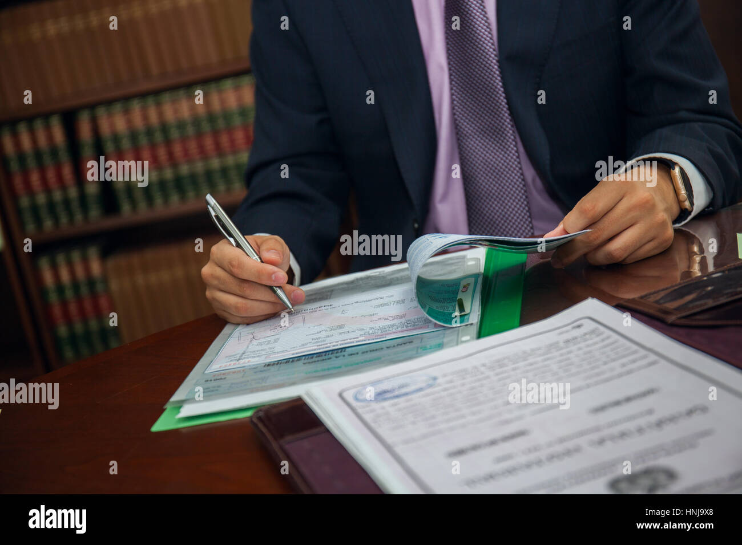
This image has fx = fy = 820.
1. Grasp planning: width of the silver ballpoint pen at (239, 241)?
12 mm
2. Which one is more distant from the lens: the wristwatch at (679, 187) or the green folder at (491, 322)?
the wristwatch
3. Which has the larger distance to the camera, the silver ballpoint pen at (239, 241) or the legal document at (329, 337)?
the silver ballpoint pen
4. How long does the green folder at (491, 322) measure from end to end?
328 mm
